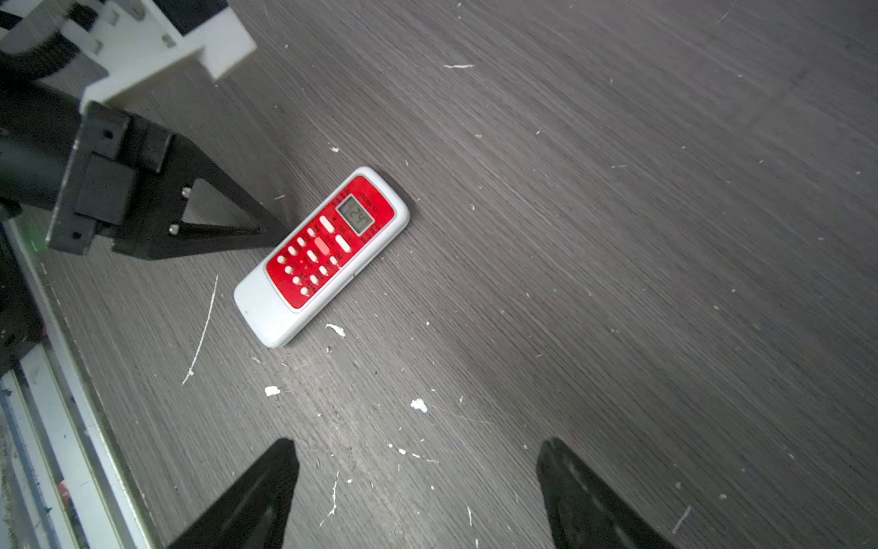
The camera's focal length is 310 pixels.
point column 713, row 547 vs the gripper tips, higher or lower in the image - lower
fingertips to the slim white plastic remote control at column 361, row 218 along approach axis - 0.147 m
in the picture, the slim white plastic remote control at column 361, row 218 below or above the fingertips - above
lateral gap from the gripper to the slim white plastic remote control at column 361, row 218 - 0.039 m to the left
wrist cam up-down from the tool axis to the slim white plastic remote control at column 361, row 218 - 0.026 m up
